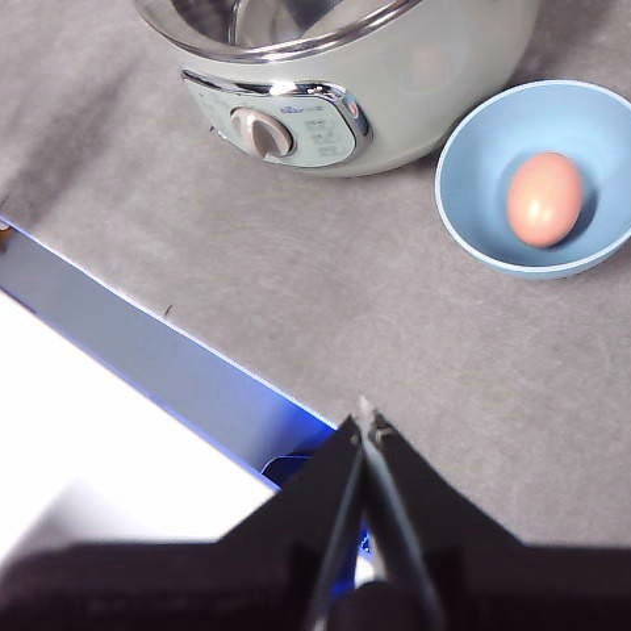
need width of the egg located at 544,193
4.2 cm
Estimate how far from the lens the lid located at 246,32 is.
41.7 cm
At what distance from the camera does the egg located at 544,193 appear?
34.6 cm
